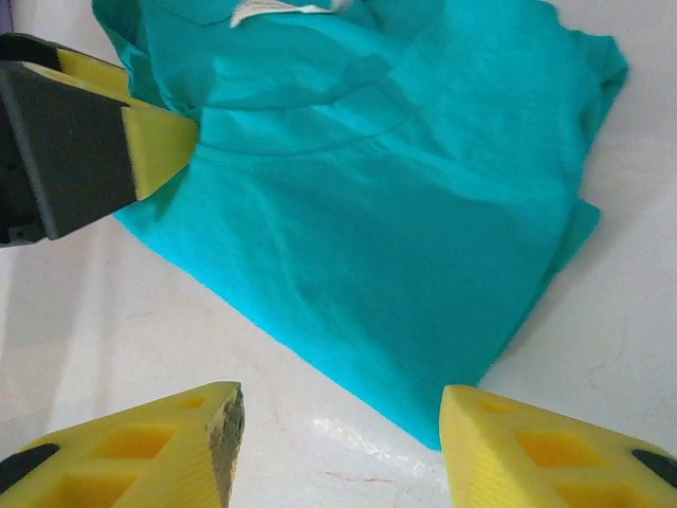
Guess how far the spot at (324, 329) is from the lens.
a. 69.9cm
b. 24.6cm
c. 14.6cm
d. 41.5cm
c
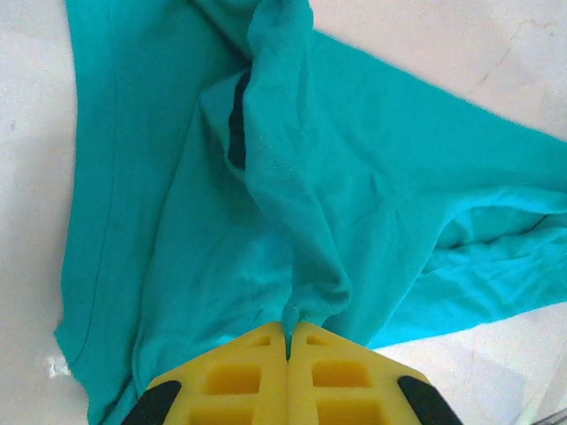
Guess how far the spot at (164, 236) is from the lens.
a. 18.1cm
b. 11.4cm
a
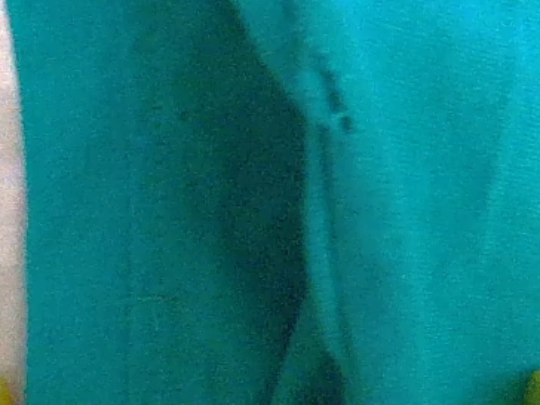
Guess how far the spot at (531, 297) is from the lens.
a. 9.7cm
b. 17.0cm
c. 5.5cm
a
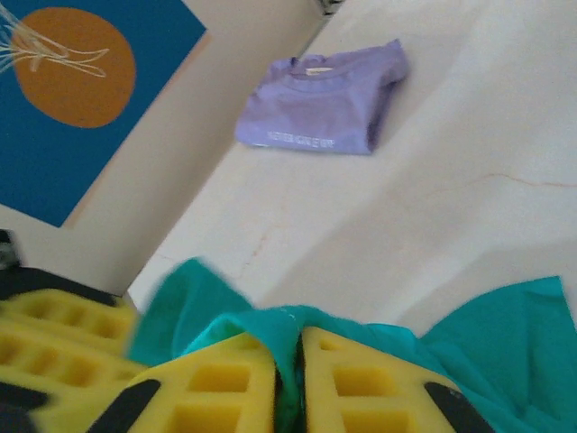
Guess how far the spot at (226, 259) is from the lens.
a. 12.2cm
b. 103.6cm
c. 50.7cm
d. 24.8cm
c
